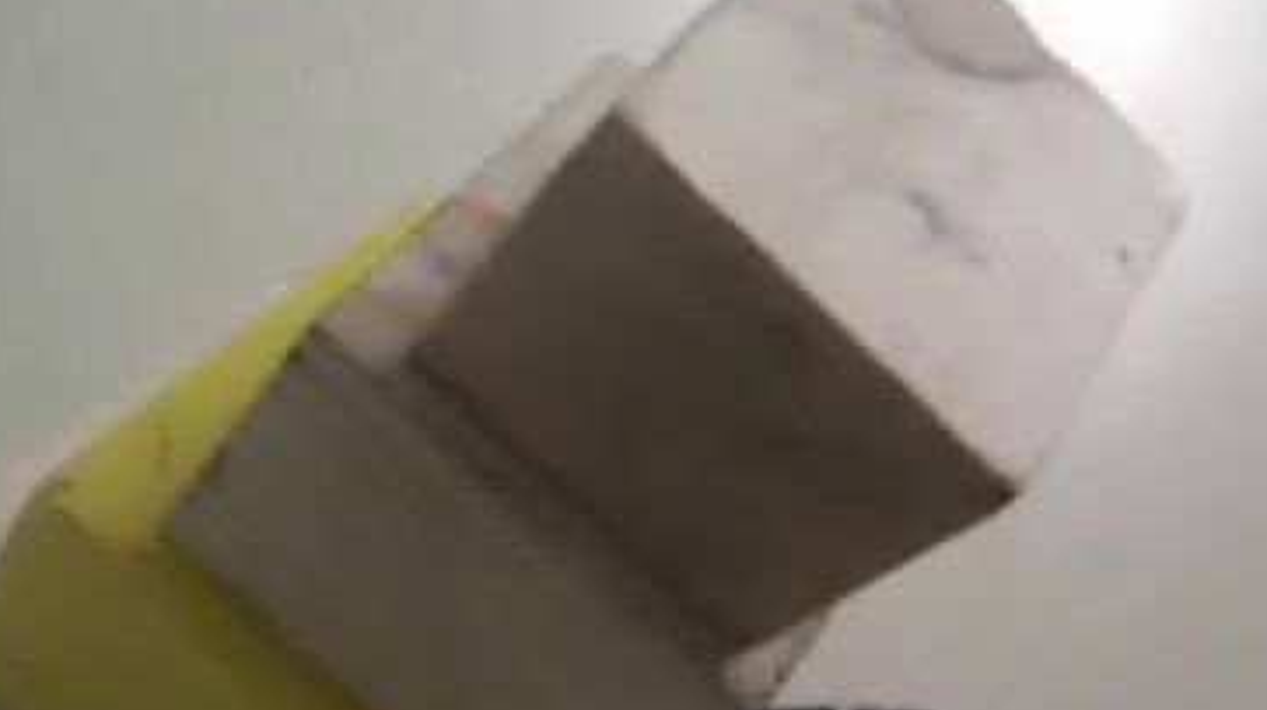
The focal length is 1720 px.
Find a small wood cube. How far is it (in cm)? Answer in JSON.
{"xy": [796, 320], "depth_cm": 11.5}
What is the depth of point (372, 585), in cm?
15.8
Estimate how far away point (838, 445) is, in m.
0.121
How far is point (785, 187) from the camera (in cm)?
11.5
